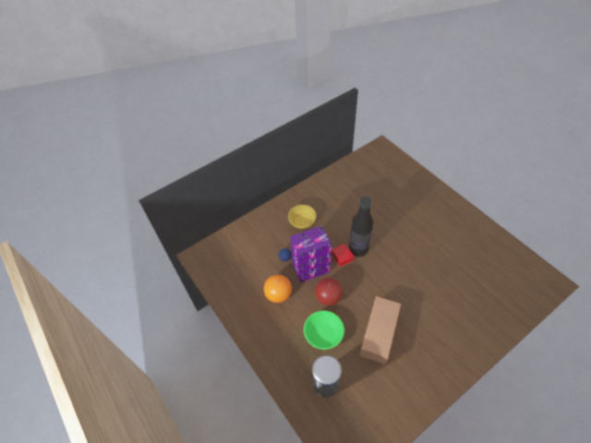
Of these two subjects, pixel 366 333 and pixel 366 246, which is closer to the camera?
pixel 366 333

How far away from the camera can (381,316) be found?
1.124 m

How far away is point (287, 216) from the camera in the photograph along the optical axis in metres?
1.393

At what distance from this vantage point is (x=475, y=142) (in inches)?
98.73

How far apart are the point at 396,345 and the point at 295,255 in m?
0.355

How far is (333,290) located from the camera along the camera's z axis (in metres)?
1.156

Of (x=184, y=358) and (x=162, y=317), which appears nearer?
(x=184, y=358)

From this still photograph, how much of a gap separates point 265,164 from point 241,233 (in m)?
0.320

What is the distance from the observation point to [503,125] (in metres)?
2.581

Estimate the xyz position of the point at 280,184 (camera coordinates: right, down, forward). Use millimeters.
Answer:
(-60, -147, 1689)

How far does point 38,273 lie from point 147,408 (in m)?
0.566

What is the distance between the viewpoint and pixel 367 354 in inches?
42.90

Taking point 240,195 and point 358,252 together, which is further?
point 240,195

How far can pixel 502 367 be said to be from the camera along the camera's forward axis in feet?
5.718

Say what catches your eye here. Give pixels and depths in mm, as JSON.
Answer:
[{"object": "box", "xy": [380, 330], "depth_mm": 1100}, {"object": "bottle", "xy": [361, 229], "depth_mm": 1179}, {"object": "bowl", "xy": [323, 329], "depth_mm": 1156}]

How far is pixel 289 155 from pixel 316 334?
0.719m

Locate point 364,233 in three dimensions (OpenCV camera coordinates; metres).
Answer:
(0.191, 0.032, 1.191)

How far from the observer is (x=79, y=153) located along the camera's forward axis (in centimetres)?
258.4
